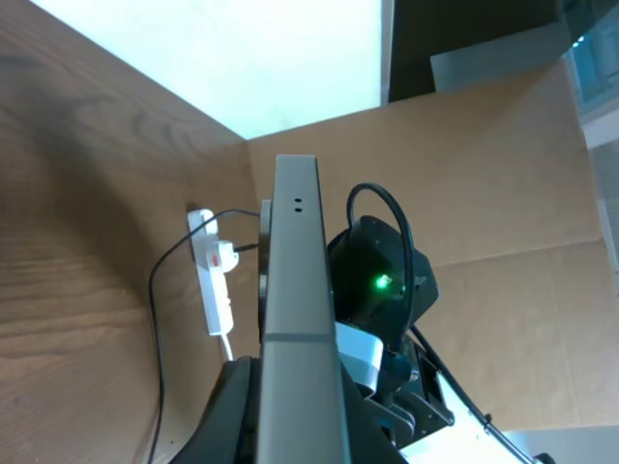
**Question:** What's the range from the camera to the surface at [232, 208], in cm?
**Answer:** 89.9

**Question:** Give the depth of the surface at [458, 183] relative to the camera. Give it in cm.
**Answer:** 99.5

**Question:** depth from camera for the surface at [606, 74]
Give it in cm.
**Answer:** 285.2

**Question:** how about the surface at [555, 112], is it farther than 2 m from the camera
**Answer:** Nope.

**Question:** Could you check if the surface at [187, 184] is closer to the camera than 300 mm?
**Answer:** Nope.

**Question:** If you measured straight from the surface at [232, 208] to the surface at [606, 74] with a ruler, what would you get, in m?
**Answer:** 3.059

